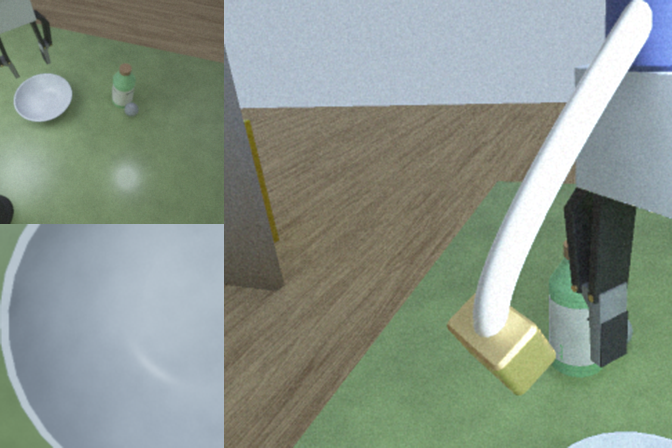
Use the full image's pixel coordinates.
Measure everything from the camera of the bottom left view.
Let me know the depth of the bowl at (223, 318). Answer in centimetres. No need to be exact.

26 centimetres

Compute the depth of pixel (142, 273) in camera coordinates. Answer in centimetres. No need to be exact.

25 centimetres

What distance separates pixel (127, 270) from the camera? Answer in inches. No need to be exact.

10 inches

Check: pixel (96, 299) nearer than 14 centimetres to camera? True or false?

False

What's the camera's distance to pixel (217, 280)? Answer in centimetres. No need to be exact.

25 centimetres

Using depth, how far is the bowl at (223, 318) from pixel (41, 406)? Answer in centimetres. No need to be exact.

8 centimetres

